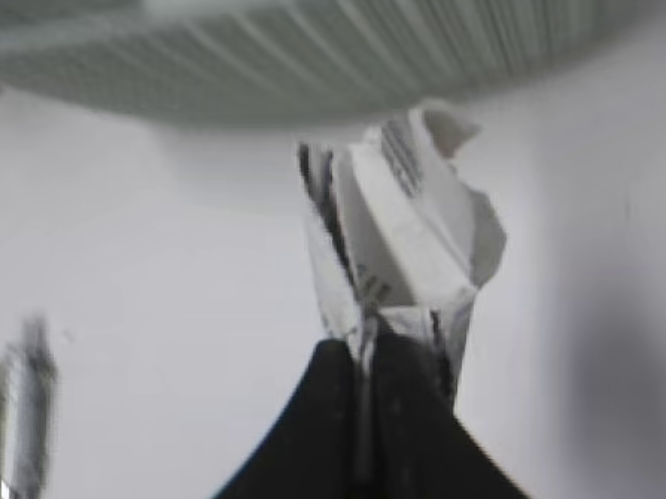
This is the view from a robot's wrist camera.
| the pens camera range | 26.3 centimetres |
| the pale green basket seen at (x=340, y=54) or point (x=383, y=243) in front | point (x=383, y=243) |
